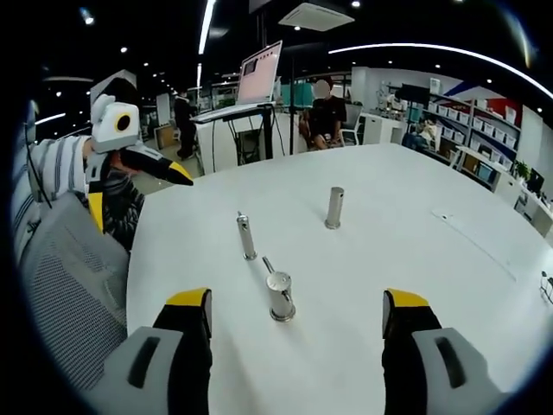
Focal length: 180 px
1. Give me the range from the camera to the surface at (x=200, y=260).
~230 mm
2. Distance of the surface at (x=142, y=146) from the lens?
~210 mm
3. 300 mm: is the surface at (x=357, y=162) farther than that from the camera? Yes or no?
yes
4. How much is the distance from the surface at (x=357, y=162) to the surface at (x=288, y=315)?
~511 mm
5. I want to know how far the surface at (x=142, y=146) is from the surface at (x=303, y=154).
~496 mm
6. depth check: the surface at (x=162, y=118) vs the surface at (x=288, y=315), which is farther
the surface at (x=162, y=118)
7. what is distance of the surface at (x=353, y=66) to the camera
~4235 mm
